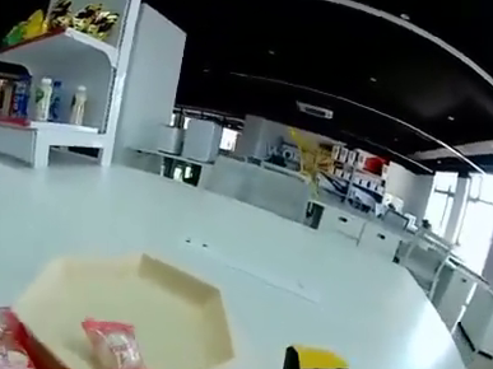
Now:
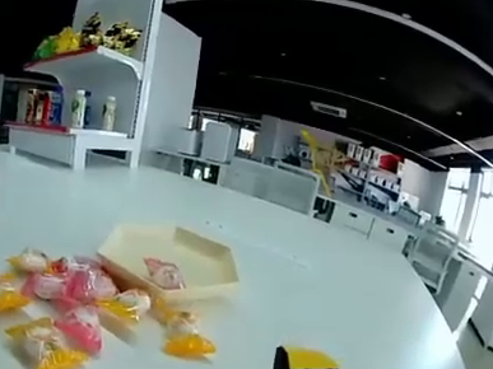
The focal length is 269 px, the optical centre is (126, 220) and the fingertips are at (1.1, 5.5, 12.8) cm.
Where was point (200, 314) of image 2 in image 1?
out of view
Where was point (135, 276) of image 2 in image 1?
[59, 361]
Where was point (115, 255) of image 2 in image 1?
[39, 315]
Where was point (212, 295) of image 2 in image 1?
out of view
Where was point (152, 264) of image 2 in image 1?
[93, 330]
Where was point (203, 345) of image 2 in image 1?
out of view
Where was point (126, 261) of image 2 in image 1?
[55, 327]
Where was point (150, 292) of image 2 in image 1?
out of view
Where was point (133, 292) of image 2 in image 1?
out of view
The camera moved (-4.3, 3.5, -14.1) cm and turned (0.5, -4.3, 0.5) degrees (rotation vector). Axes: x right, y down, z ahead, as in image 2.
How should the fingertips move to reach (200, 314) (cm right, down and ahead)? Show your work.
Match in image 1: out of view, so can't triangulate
Depth by eye ≈ 30.2 cm
Right of the camera ≈ 8.9 cm
Down from the camera ≈ 11.4 cm
From the fingertips = (right, down, depth) − fingertips = (8.9, 11.4, 30.2) − (1.1, 5.5, 12.8) = (7.8, 5.9, 17.4) cm
Between the fingers? no
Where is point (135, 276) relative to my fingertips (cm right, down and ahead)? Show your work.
Match in image 1: (59, 361)
Lens distortion: too large to triangulate
Depth by eye ≈ 31.0 cm
Right of the camera ≈ 1.0 cm
Down from the camera ≈ 6.6 cm
From the fingertips = (right, down, depth) − fingertips = (1.0, 6.6, 31.0) − (1.1, 5.5, 12.8) = (-0.1, 1.1, 18.2) cm
Between the fingers? no
